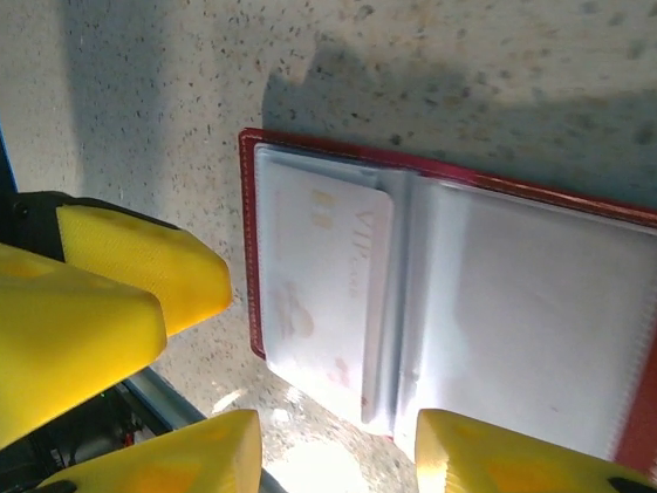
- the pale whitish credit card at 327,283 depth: 15 cm
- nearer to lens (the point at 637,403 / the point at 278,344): the point at 637,403
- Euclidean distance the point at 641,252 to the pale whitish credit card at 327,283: 9 cm
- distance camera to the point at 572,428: 11 cm
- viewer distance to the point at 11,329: 8 cm
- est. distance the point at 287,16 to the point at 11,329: 12 cm
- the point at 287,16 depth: 15 cm
